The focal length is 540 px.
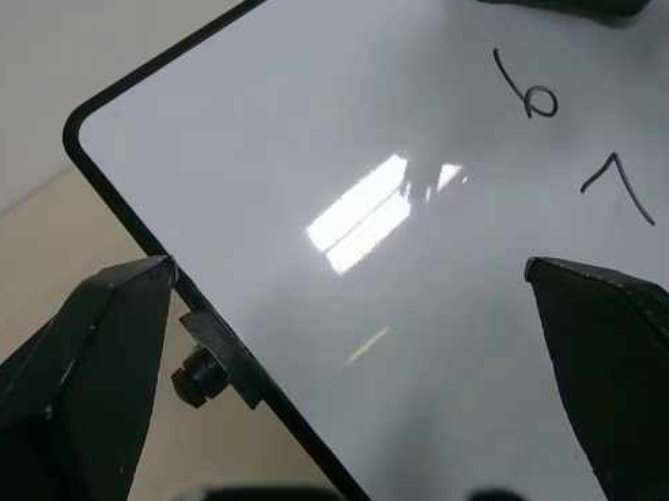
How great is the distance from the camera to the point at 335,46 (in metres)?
0.180

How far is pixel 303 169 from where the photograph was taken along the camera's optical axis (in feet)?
0.544

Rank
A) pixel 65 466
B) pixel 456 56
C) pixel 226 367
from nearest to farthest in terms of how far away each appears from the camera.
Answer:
pixel 65 466 → pixel 226 367 → pixel 456 56

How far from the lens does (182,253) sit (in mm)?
155

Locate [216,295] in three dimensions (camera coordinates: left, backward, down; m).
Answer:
(0.034, -0.153, 0.013)

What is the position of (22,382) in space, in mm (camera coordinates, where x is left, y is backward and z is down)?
(36, -61, 15)

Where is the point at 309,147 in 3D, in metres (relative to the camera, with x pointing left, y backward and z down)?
(0.008, -0.168, -0.033)

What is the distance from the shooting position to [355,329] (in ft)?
0.495

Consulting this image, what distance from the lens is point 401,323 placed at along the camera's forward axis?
152 mm

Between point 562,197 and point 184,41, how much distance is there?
13.4 cm

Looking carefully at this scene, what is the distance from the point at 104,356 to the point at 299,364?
0.083 m

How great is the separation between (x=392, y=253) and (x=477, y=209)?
3.0 centimetres

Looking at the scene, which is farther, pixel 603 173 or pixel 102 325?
pixel 603 173

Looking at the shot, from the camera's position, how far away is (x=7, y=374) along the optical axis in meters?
0.063

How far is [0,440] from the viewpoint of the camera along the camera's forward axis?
0.183ft

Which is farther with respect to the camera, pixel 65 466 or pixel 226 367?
pixel 226 367

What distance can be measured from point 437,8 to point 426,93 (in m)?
0.034

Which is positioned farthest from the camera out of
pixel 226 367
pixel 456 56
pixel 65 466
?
pixel 456 56

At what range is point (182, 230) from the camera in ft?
0.512

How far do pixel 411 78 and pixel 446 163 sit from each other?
0.108ft

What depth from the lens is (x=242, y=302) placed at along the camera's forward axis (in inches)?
5.99

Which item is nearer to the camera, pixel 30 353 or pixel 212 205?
pixel 30 353

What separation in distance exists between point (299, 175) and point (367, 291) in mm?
41
